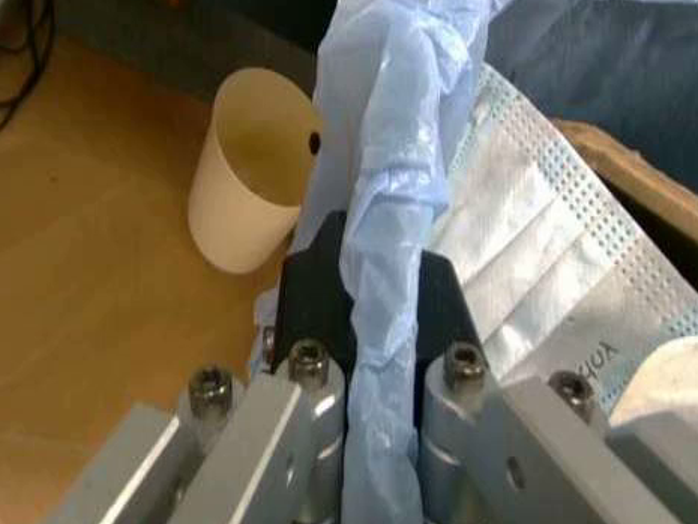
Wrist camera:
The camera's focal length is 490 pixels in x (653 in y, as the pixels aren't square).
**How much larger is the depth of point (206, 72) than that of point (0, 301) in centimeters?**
28.9cm

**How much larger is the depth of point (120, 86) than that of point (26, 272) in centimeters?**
20.4cm

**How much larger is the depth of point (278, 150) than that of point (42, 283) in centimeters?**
18.3cm

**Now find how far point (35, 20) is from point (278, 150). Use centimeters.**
51.1cm

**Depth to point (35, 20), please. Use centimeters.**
89.6cm

